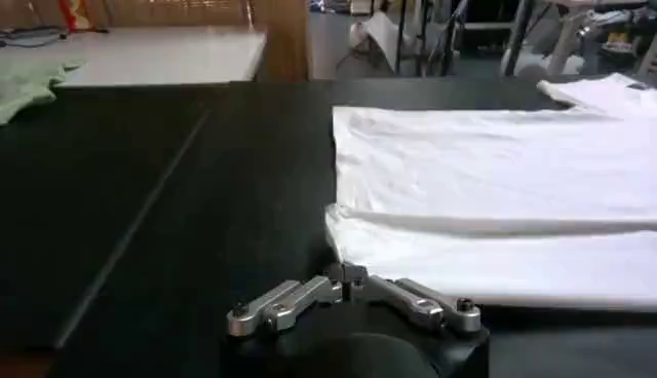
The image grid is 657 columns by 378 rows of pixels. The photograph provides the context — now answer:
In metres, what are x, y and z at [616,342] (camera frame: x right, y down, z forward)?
(0.187, 0.099, 0.217)

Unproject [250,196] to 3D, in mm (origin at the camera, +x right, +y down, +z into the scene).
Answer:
(-77, 8, 348)

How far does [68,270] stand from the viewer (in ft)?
0.887

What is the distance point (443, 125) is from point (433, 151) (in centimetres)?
6.9

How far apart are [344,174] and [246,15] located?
0.981m

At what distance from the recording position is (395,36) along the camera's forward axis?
11.032 feet

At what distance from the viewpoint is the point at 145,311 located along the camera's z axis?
0.786ft

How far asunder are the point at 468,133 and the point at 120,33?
1082 millimetres

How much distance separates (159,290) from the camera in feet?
0.835

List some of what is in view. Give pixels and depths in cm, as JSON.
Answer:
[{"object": "T-shirt", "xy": [493, 175], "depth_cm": 36.7}]

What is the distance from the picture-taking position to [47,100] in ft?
1.883

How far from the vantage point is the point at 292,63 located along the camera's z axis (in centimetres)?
109.3

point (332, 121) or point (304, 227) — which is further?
point (332, 121)

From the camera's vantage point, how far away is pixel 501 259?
0.262m

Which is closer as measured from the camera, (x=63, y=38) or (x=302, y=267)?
(x=302, y=267)

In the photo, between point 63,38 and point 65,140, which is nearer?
point 65,140

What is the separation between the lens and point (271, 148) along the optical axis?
1.412 ft

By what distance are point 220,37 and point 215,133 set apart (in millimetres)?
639
